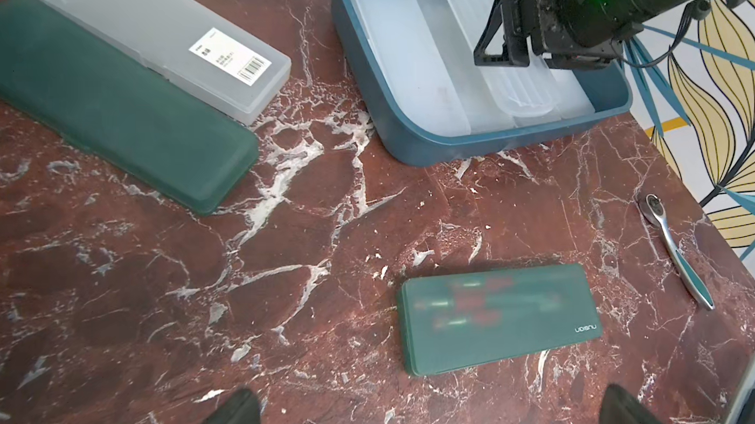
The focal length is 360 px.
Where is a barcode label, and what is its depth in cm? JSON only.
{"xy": [215, 48], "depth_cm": 30.9}
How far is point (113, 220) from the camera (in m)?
0.256
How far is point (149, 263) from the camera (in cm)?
25.3
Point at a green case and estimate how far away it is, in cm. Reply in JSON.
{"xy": [18, 48], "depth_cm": 25.1}
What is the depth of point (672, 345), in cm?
41.5
